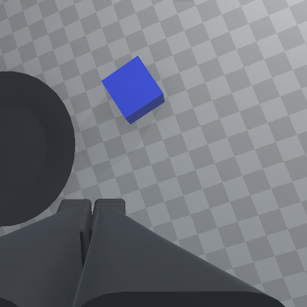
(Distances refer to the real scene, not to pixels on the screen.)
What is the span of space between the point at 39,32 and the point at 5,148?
180mm

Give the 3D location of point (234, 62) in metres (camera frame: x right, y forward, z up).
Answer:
(0.104, 0.383, 0.119)

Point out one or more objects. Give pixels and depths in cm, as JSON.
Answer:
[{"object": "block", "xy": [134, 90], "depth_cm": 34.6}, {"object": "plate", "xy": [4, 148], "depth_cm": 39.5}]

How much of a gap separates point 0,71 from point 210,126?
321mm

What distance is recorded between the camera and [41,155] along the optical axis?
0.390 metres

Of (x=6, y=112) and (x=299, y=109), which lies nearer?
(x=299, y=109)

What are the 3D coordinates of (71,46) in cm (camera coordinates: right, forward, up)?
(-11.9, 40.2, 15.6)

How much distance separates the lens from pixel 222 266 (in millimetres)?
367

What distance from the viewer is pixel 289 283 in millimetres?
360

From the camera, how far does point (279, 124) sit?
1.225 feet

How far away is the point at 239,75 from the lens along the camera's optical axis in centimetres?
38.1

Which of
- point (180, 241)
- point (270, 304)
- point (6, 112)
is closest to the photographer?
point (270, 304)

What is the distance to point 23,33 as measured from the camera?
409mm

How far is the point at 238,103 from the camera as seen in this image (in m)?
0.379

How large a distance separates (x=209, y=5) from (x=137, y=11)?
97mm

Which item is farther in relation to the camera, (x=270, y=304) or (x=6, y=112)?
(x=6, y=112)

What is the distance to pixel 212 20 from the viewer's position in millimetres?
389

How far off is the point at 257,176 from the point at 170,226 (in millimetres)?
126
